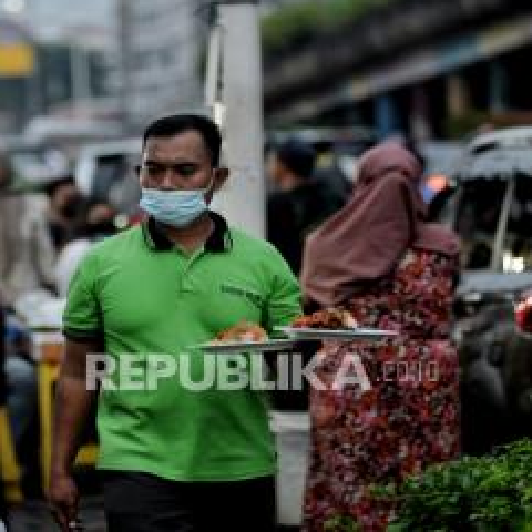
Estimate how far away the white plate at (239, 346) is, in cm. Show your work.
Endpoints: (197, 348), (293, 344)
Actual size ≈ 26.9 cm
Apparent size = √((293 − 197)² + (348 − 344)²) = 96 px
Focal length ≈ 2720 px
Distance from the camera = focal length × actual size / apparent size = 2720 × 26.9 / 96 = 762.2 cm
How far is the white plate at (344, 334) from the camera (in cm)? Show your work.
Endpoints: (280, 333), (398, 334)
Actual size ≈ 33.5 cm
Apparent size = √((398 − 280)² + (334 − 333)²) = 118 px
Distance from the camera = focal length × actual size / apparent size = 2720 × 33.5 / 118 = 772.2 cm
